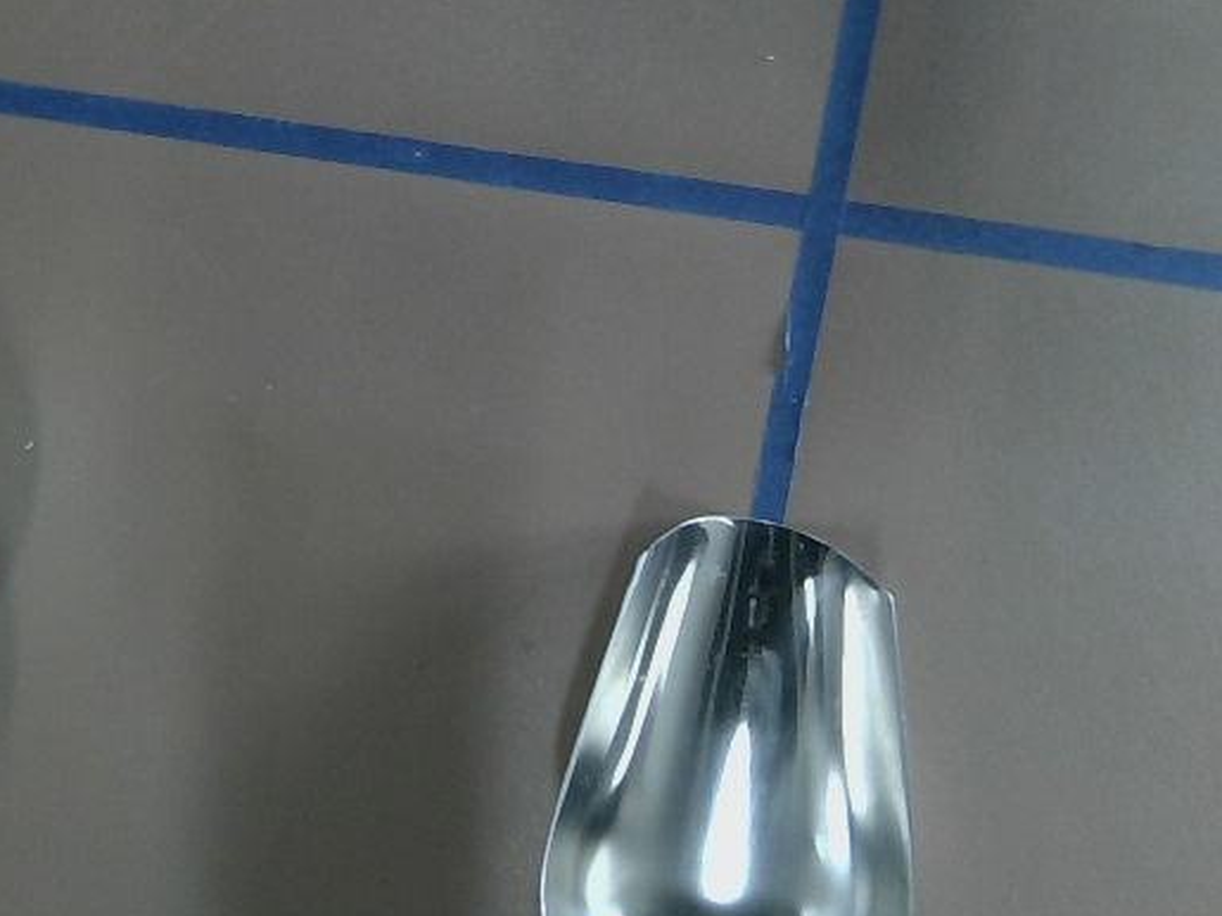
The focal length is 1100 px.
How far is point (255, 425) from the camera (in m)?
0.332
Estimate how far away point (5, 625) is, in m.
0.343
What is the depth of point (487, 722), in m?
0.329
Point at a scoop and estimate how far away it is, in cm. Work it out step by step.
Pixel: (724, 893)
Edge pixels: (563, 785), (905, 785)
Apparent size = 905 - 563 = 342 px
Actual size: about 9.3 cm
Depth = focal length * actual size / apparent size = 1100 * 9.3 / 342 = 29.9 cm
